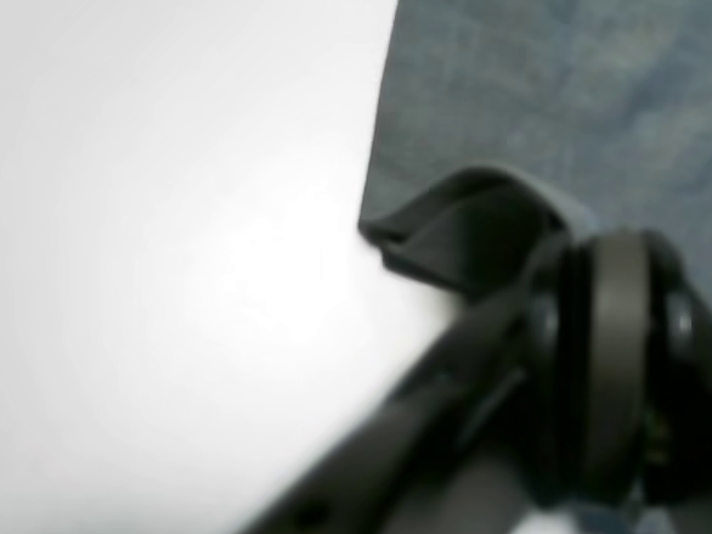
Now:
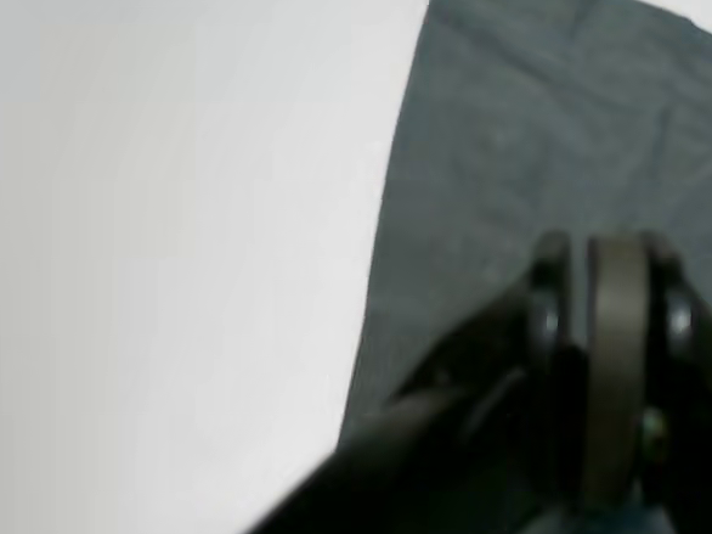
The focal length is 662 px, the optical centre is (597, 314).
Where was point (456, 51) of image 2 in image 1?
out of view
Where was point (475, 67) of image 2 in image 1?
out of view
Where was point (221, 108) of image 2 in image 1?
out of view
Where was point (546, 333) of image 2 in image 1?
on the gripper
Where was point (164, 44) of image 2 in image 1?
out of view
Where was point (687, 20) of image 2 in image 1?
out of view
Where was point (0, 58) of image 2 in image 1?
out of view
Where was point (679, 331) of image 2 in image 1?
on the gripper
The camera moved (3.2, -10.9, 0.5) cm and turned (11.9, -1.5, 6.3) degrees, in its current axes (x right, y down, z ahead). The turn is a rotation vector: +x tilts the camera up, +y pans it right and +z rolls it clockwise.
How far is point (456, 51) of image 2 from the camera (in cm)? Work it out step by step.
In image 1: out of view, so can't triangulate
Estimated depth ~ 27.2 cm
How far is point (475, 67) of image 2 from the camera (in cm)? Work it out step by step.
In image 1: out of view, so can't triangulate
Estimated depth ~ 27.2 cm
